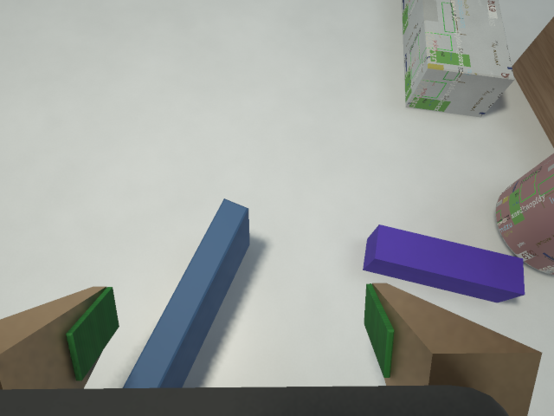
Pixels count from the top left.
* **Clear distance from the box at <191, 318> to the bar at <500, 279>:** 7.0 cm
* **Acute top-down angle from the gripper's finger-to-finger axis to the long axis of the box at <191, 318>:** 67°
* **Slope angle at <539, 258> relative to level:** 90°
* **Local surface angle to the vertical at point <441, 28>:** 90°
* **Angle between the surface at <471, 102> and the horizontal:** 90°
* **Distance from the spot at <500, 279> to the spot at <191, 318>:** 16.4 cm
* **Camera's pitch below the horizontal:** 65°
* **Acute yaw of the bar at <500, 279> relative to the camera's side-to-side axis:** 13°
